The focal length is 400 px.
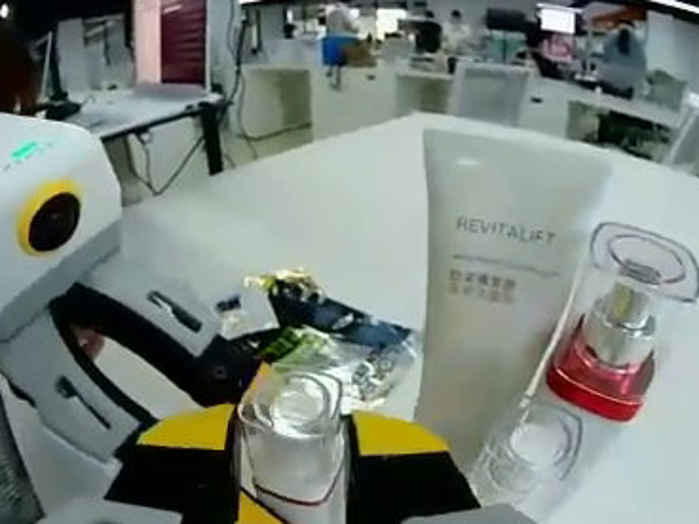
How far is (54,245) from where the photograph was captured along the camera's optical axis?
0.348ft

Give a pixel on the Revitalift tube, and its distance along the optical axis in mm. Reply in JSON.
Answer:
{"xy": [485, 293], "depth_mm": 129}

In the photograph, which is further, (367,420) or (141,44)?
(141,44)

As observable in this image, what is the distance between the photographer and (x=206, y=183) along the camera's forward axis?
629 mm

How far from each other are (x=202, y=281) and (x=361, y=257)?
0.167 metres

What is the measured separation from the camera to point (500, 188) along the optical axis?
0.116 m

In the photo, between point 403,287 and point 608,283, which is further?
point 403,287

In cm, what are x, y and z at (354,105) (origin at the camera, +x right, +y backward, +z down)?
(5.4, -274.0, -112.2)

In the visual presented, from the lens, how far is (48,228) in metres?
0.100

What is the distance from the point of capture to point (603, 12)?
12.298ft

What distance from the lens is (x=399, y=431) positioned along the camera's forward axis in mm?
95

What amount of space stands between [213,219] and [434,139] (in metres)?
0.438

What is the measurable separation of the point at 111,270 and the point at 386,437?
0.421 ft

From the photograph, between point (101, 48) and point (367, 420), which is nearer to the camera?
point (367, 420)

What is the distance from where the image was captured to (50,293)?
0.119 m

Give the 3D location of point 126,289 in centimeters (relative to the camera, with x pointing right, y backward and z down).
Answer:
(-9.2, -14.8, 1.3)

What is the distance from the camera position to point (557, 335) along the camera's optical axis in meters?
0.126

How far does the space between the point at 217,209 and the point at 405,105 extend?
233.6 centimetres
